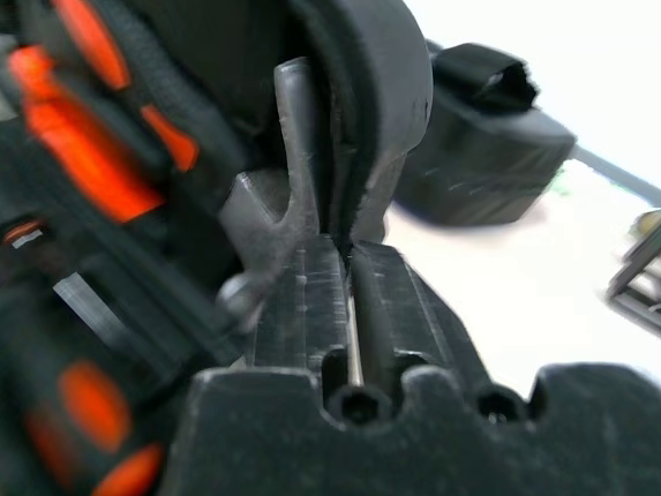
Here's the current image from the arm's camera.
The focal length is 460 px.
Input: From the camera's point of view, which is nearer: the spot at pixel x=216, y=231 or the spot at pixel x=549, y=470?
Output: The spot at pixel x=549, y=470.
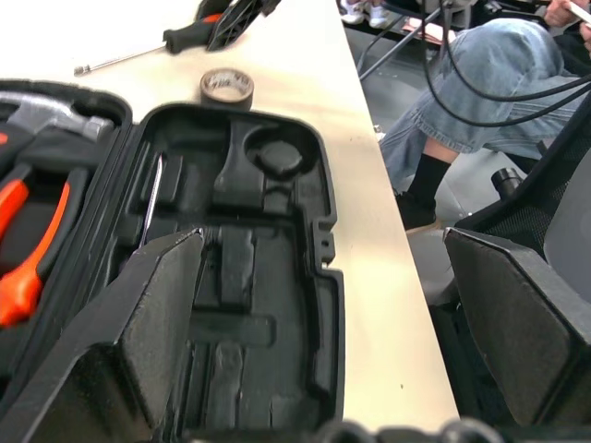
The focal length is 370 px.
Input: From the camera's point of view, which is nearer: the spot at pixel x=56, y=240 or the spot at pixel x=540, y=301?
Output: The spot at pixel x=540, y=301.
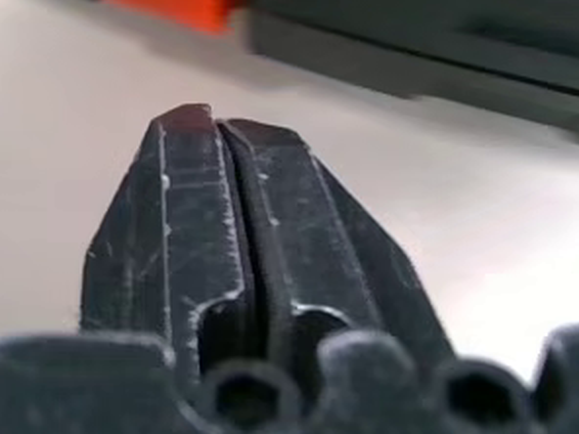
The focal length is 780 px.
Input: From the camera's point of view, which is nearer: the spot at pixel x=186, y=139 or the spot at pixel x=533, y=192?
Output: The spot at pixel x=186, y=139.
